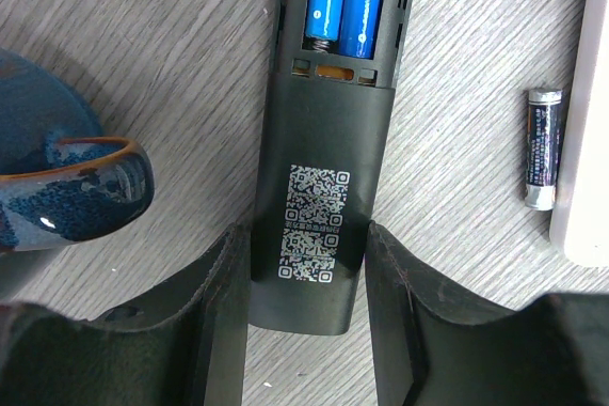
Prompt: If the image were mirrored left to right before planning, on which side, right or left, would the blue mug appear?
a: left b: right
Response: b: right

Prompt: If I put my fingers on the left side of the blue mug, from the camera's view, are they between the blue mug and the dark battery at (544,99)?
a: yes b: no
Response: b: no

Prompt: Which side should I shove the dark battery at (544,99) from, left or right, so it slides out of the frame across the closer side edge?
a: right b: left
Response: b: left

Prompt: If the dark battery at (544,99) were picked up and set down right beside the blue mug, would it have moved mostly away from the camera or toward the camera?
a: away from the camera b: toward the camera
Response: b: toward the camera

